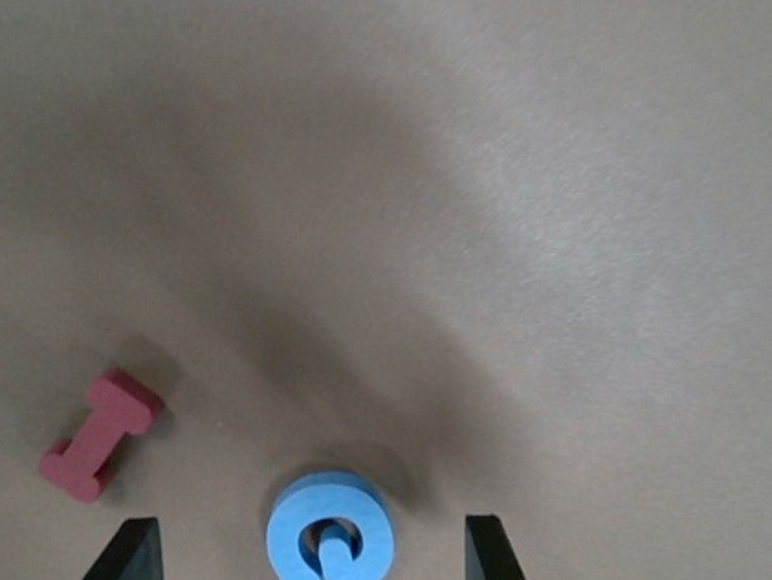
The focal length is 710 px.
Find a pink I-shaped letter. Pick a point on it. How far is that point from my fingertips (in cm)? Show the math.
Where the fingertips would meet: pixel (313, 542), depth ≈ 16.4 cm
Pink I-shaped letter: pixel (125, 408), depth ≈ 16.7 cm
Forward = object depth - fingertip depth = 16.7 - 16.4 = 0.3 cm
Right of the fingertips ≈ -4.4 cm
Down from the fingertips ≈ -3.0 cm
Straight-line distance = √(forward² + right² + down²) = √(0.3² + (-4.4)² + (-3.0)²) = 5.3 cm
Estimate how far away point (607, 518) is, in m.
0.177
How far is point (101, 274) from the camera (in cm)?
16.7
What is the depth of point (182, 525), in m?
0.180
